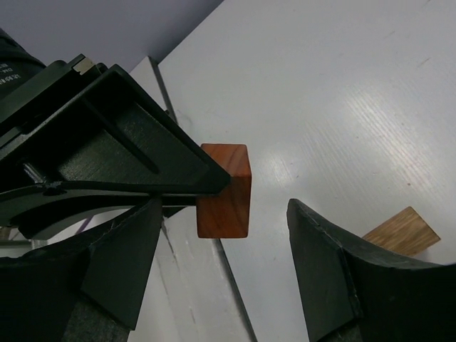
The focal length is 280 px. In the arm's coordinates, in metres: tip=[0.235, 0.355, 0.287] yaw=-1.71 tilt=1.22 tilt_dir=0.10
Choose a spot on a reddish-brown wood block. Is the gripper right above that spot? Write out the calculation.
Reddish-brown wood block: pixel (222, 214)
Where the gripper would land: (223, 203)
Gap right in the image ≈ -0.004 m
Gap up in the image ≈ -0.005 m
Image right, in the arm's axes = (cos(yaw), sin(yaw)) = (cos(-1.71), sin(-1.71)) = (-0.139, -0.990)
Image up, in the arm's axes = (-sin(yaw), cos(yaw)) = (0.990, -0.139)
Move = gap right * image right + gap up * image up = -0.004 * (-0.139, -0.990) + (-0.005) * (0.990, -0.139) = (-0.004, 0.005) m
Target = tip + move = (0.235, 0.355) + (-0.004, 0.005) = (0.231, 0.360) m
Distance to move = sqrt((-0.004)^2 + 0.005^2) = 0.006 m
Lined up (within 0.02 m)? 0.006 < 0.02, so yes
